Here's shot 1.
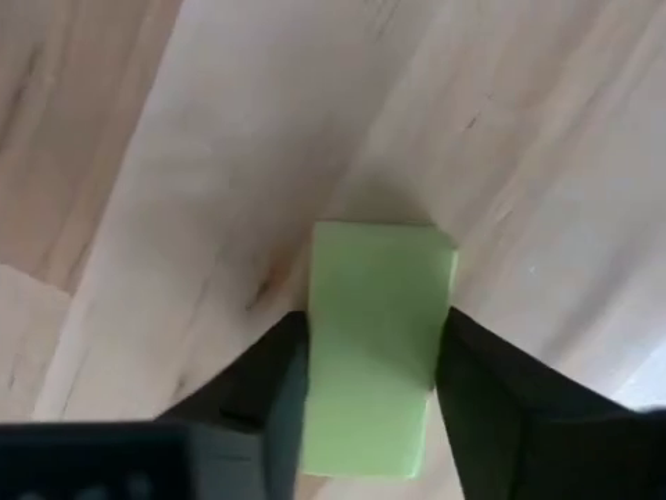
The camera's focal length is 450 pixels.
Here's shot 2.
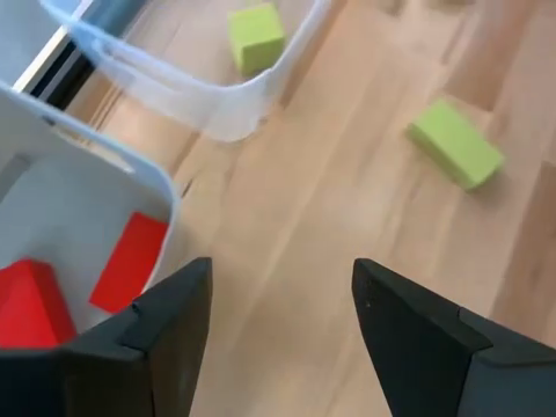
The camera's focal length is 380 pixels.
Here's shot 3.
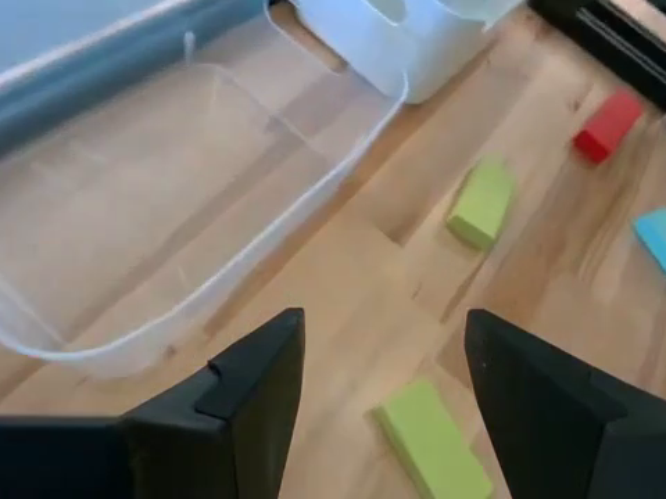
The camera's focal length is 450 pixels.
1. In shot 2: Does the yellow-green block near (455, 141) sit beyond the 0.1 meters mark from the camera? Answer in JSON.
{"answer": true}
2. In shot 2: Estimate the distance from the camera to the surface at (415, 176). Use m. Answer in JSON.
{"answer_m": 0.258}
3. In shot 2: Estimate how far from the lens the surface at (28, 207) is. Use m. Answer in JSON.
{"answer_m": 0.231}
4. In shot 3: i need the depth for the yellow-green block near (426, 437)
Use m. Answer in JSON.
{"answer_m": 0.206}
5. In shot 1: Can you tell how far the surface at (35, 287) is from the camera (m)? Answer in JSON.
{"answer_m": 0.107}
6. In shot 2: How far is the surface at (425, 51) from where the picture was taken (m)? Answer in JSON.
{"answer_m": 0.286}
